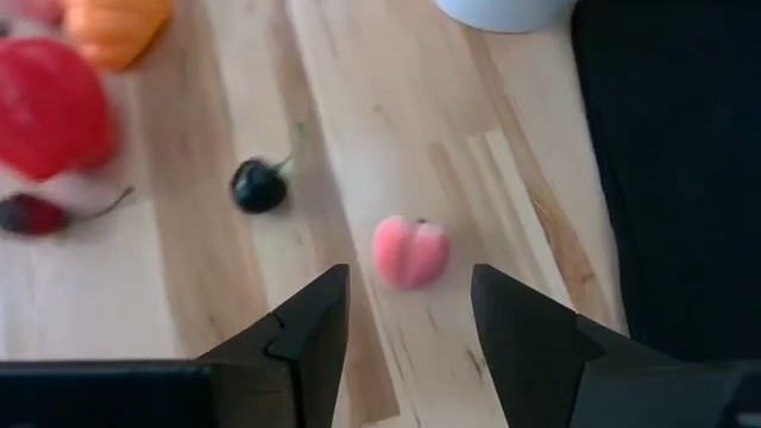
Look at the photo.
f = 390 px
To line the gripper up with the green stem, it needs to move 5.8 cm left.
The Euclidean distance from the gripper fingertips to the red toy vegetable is 16.5 cm.
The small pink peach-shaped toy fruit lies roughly 4.5 cm from the fingertips.
